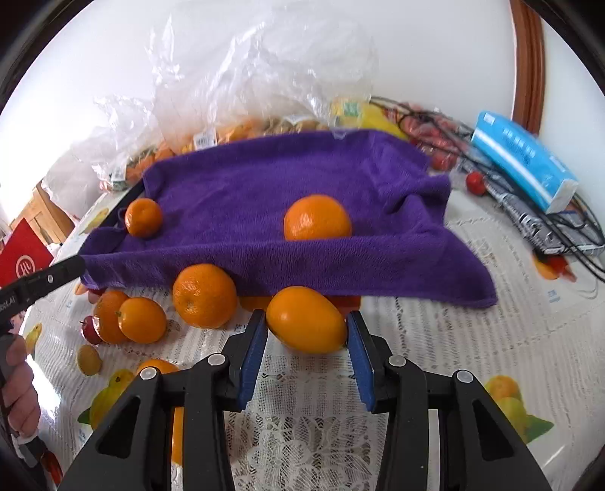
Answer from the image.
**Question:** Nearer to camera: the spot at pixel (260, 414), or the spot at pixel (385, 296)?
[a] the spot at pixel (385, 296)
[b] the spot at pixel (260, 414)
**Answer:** b

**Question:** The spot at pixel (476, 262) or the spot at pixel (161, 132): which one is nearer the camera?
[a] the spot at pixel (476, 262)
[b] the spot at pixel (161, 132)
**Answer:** a

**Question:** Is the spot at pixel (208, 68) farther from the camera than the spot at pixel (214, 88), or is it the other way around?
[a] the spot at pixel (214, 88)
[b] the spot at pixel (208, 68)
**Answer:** a

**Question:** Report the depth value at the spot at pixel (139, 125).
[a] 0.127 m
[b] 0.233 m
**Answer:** b

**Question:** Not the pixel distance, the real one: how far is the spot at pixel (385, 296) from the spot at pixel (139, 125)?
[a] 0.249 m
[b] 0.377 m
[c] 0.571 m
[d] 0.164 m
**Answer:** b

